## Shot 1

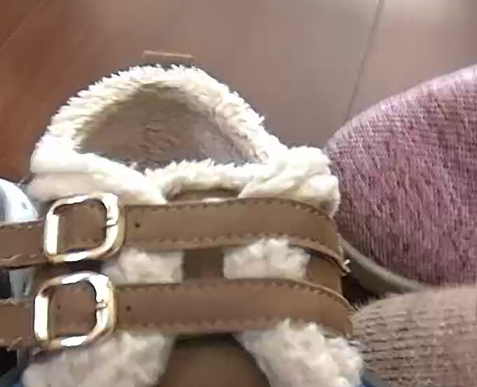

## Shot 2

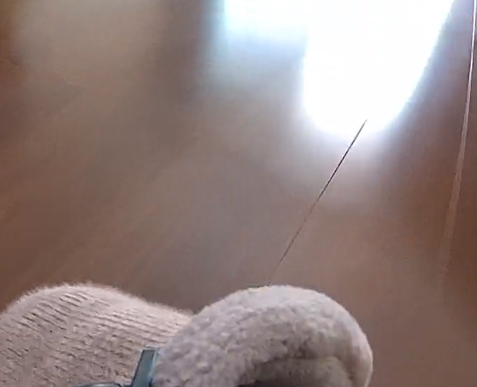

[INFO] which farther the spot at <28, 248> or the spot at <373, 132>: The spot at <373, 132>
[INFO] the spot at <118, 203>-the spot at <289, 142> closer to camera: The spot at <118, 203>
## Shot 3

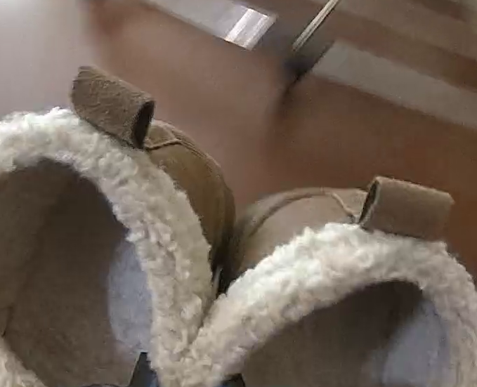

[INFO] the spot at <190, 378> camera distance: 4.1 in
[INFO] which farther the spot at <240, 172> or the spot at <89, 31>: The spot at <89, 31>
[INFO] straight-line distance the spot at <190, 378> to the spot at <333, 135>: 14.5 in
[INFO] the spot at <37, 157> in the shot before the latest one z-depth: 17.2 in
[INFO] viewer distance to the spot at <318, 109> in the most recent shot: 18.3 in
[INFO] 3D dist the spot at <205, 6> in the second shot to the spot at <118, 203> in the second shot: 20.4 in
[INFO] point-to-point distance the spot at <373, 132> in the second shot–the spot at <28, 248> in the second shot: 17.1 in
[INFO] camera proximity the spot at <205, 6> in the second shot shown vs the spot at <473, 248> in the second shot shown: The spot at <473, 248> in the second shot shown
